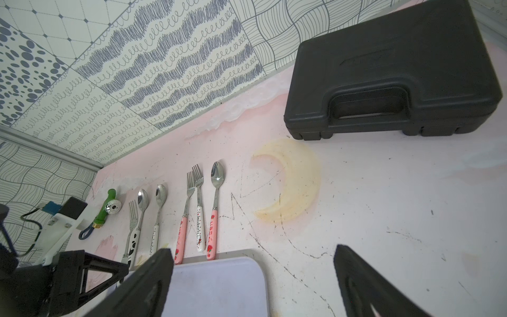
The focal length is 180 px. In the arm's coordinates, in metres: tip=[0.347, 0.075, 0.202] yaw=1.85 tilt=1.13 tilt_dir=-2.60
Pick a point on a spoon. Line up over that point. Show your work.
Spoon: at (217, 169)
Where the gripper would land: (319, 274)
Gap right in the image ≈ -0.175 m
Gap up in the image ≈ 0.181 m
Image right, in the arm's axes = (cos(yaw), sin(yaw)) = (cos(1.85), sin(1.85)) = (-0.276, 0.961)
Image up, in the arm's axes = (-sin(yaw), cos(yaw)) = (-0.961, -0.276)
Move = gap right × image right + gap up × image up = -0.175 × (-0.276, 0.961) + 0.181 × (-0.961, -0.276) = (-0.126, -0.218) m
New position = tip + move = (0.347, 0.075) + (-0.126, -0.218) = (0.221, -0.143) m
Length of the move = √((-0.126)² + (-0.218)²) = 0.252 m
Lined up before the move (within 0.02 m)? 0.252 ≥ 0.02, so no
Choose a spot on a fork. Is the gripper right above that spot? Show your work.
Fork: at (191, 183)
Where the gripper would land: (319, 274)
Gap right in the image ≈ -0.264 m
Gap up in the image ≈ 0.176 m
Image right, in the arm's axes = (cos(yaw), sin(yaw)) = (cos(1.85), sin(1.85)) = (-0.276, 0.961)
Image up, in the arm's axes = (-sin(yaw), cos(yaw)) = (-0.961, -0.276)
Move = gap right × image right + gap up × image up = -0.264 × (-0.276, 0.961) + 0.176 × (-0.961, -0.276) = (-0.096, -0.302) m
New position = tip + move = (0.347, 0.075) + (-0.096, -0.302) = (0.251, -0.227) m
Length of the move = √((-0.096)² + (-0.302)²) = 0.317 m
Lined up (within 0.02 m)? 0.317 ≥ 0.02, so no
